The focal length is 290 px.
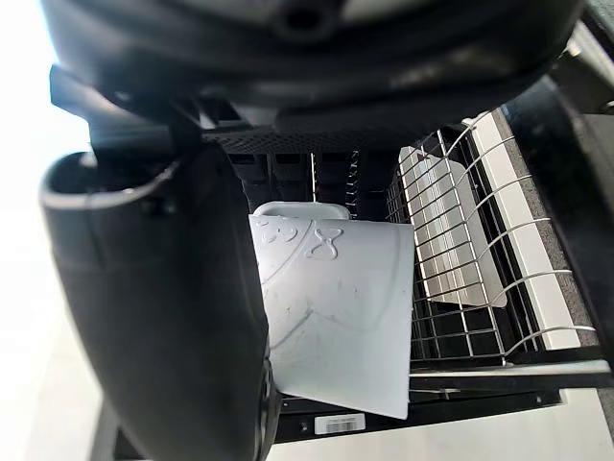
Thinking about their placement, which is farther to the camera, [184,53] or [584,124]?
[584,124]

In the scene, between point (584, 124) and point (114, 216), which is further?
point (584, 124)

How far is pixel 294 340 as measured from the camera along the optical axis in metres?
0.090

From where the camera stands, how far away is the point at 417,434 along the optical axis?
31.9 centimetres

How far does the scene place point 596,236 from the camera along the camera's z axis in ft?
0.304

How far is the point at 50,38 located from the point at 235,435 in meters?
0.079

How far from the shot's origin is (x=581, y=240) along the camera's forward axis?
0.096 metres

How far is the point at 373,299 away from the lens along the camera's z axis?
9.0cm

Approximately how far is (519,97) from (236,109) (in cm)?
9.8

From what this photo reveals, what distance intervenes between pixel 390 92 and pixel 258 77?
0.023m

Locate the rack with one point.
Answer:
(460,279)

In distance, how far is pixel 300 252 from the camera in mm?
100

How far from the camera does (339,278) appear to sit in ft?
0.310

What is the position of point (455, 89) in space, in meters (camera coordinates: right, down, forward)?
(0.025, -0.026, 0.051)

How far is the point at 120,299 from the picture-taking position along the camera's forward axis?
42mm

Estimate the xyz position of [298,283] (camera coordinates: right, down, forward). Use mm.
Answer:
(-4, 16, 95)

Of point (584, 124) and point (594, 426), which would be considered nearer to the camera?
point (584, 124)

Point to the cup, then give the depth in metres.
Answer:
[337,306], 0.091 metres

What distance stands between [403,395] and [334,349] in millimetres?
25
